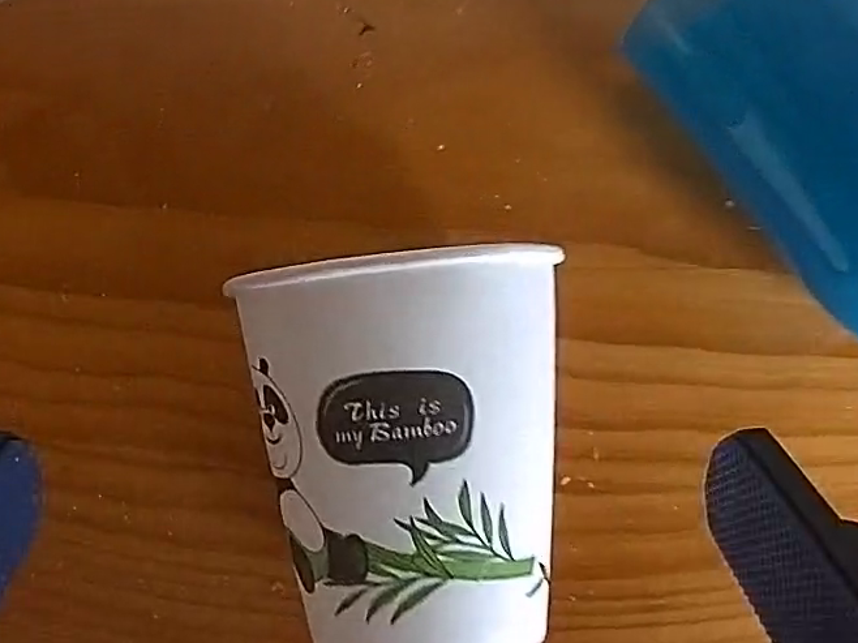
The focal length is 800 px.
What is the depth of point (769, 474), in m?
0.091
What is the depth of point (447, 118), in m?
0.219
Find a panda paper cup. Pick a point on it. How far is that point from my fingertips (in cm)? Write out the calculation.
Where the fingertips would meet: at (364, 416), depth: about 13.1 cm
Panda paper cup: at (402, 457), depth: about 13.8 cm
Ahead = object depth - fingertip depth = 13.8 - 13.1 = 0.7 cm
Right of the fingertips: about 0.7 cm
Down from the fingertips: about 1.0 cm
Straight-line distance = sqrt(ahead^2 + right^2 + down^2) = sqrt(0.7^2 + 0.7^2 + 1.0^2) = 1.4 cm
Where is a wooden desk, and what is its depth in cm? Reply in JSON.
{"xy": [102, 249], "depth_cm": 22.2}
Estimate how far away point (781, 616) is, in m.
0.082
